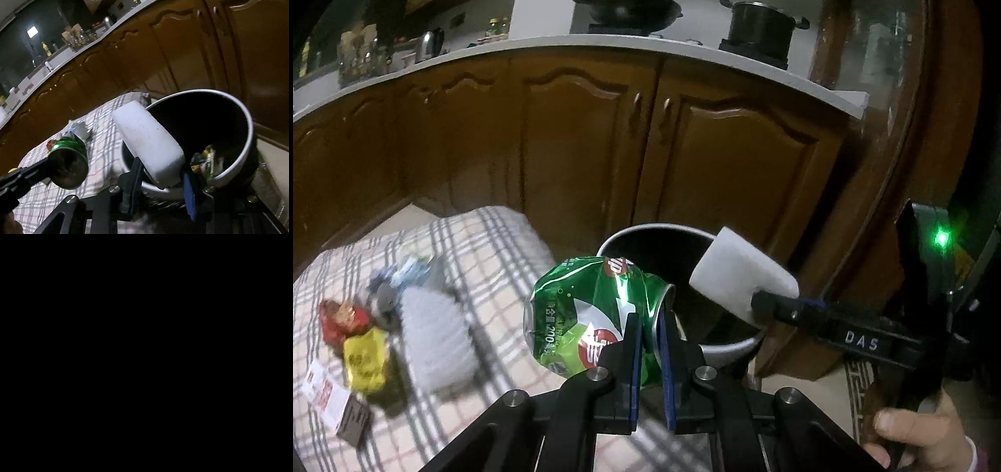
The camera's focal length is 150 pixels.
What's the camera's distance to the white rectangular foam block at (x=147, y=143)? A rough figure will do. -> It's 4 inches away.
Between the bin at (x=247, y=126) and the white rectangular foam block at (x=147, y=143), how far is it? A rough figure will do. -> I get 6 inches.
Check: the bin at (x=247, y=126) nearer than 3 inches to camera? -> Nope.
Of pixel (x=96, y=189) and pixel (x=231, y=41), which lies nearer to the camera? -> It's pixel (x=96, y=189).
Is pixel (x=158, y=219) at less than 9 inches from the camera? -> Yep.
